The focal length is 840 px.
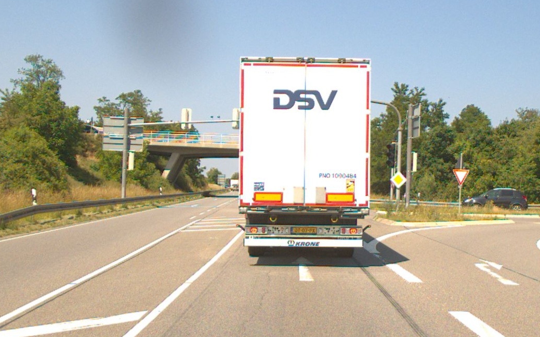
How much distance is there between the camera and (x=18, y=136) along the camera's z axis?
46677 millimetres

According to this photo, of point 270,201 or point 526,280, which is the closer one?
point 526,280

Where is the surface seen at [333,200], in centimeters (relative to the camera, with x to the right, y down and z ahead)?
(124, 58, 1618)

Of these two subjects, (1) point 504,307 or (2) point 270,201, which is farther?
(2) point 270,201

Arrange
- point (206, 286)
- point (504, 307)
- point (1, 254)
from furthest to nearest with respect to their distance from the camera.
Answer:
point (1, 254)
point (206, 286)
point (504, 307)

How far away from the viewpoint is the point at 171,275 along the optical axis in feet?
45.9

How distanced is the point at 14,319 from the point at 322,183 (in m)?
8.22

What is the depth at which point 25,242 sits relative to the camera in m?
21.8

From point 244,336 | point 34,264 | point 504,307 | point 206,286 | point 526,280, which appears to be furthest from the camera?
point 34,264

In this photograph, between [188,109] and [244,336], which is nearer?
[244,336]

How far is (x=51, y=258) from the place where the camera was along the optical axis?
17214 mm

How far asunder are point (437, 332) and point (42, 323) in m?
4.18

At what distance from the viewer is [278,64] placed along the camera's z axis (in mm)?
16342

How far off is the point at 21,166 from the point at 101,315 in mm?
36961

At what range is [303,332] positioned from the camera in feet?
28.3

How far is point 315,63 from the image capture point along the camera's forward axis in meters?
16.3

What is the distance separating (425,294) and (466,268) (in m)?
4.36

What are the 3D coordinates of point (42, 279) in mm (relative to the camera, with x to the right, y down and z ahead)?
(-3613, 1681, 13504)

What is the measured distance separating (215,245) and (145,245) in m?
1.74

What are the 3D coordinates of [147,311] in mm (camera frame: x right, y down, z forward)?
(-1452, 1616, 10000)

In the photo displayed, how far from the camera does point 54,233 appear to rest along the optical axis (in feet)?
83.5

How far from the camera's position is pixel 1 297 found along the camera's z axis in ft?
36.8

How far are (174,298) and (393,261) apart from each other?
7.06 m
